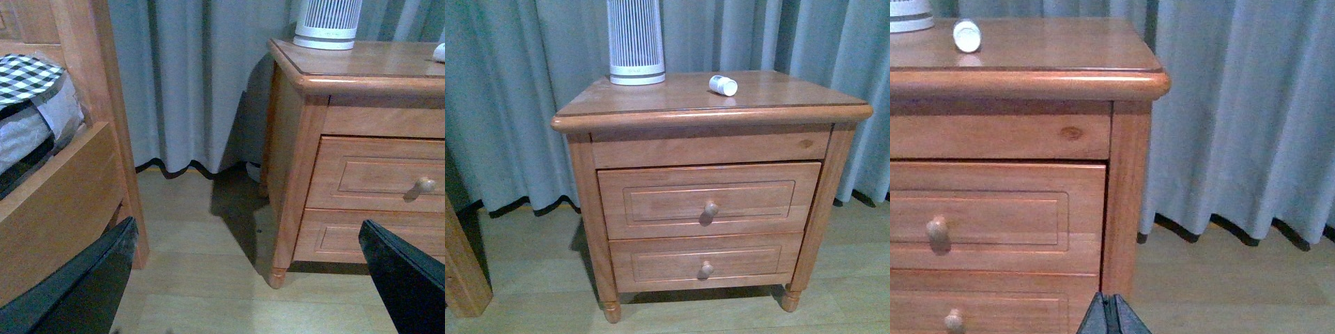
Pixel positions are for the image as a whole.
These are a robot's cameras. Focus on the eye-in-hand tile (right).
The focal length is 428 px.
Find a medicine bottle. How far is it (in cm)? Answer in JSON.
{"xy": [966, 37], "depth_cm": 46.5}
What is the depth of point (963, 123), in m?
0.432
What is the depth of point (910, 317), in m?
0.583
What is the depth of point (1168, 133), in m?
0.899
